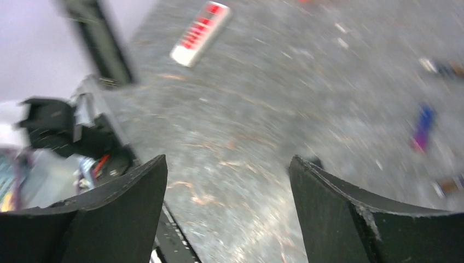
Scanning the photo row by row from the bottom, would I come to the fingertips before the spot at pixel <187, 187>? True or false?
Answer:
false
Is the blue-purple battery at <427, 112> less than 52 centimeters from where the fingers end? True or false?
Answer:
true
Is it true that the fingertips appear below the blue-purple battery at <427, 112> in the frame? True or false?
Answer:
true
